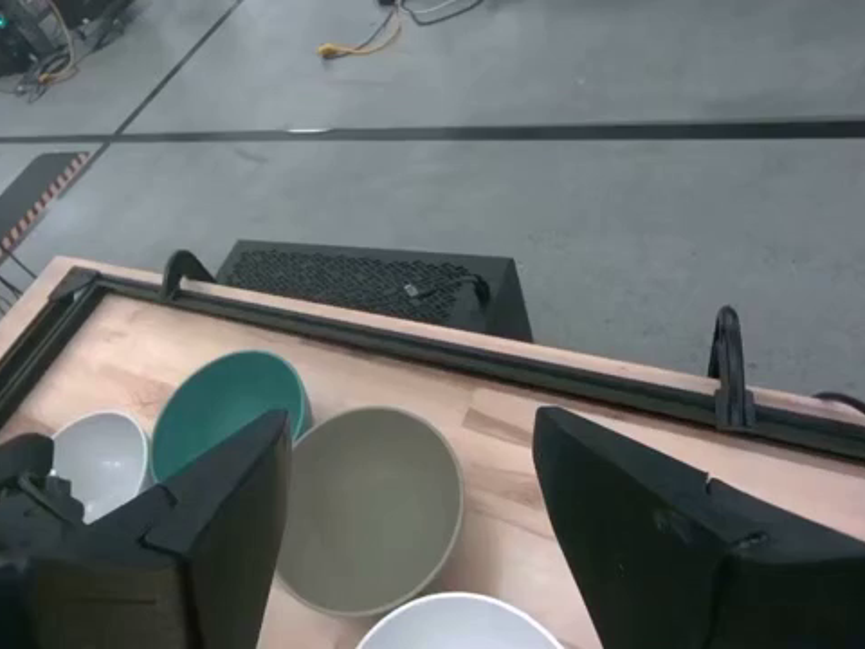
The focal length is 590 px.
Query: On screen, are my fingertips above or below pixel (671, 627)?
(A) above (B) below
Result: A
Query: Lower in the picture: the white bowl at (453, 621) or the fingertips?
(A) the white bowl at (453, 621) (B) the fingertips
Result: A
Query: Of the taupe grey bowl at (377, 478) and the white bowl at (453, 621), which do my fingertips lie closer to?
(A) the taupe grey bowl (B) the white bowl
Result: B
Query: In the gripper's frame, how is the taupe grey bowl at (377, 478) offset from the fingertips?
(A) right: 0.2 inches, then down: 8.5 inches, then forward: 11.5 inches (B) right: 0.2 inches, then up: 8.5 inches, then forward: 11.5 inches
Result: A
